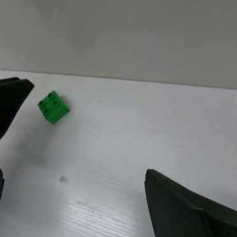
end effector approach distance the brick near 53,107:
17 centimeters
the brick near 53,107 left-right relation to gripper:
Left
